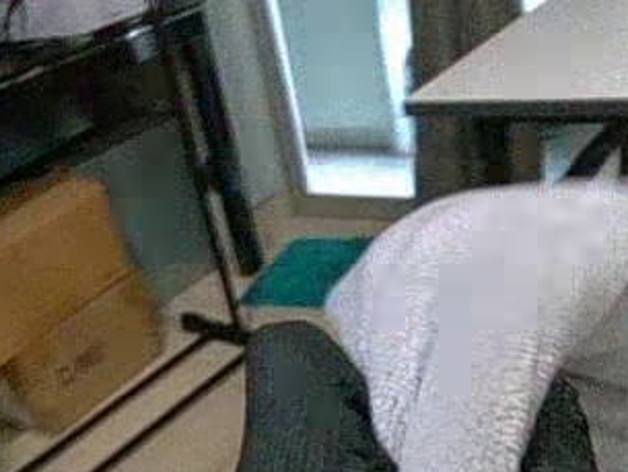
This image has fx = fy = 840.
[request] Depth estimate for the spot at (375,452), please. No need to be exact.
[reply] 65 mm
[request] Tell me the distance from the viewpoint to the spot at (474,470). No need to be exact.
[reply] 62 mm
[request] How far is the spot at (351,437) from where the picture was taken? No need to be exact.
[reply] 66 mm
[request] From where this photo was taken, how far away is the spot at (431,466)? No need to be exact.
[reply] 63 mm
